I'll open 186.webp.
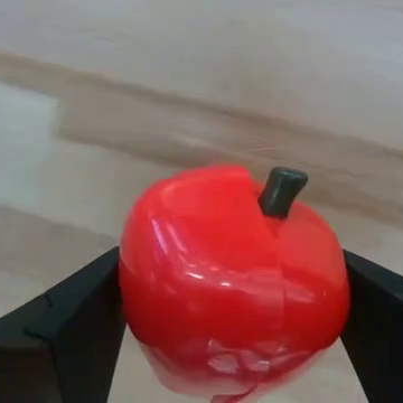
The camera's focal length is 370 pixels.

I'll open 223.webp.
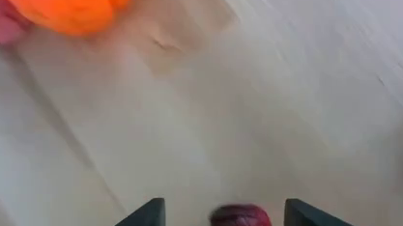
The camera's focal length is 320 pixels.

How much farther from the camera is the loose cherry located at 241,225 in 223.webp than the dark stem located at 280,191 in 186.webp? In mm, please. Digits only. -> 27
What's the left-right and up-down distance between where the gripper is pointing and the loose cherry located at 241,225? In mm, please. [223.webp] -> 3 right / 5 down
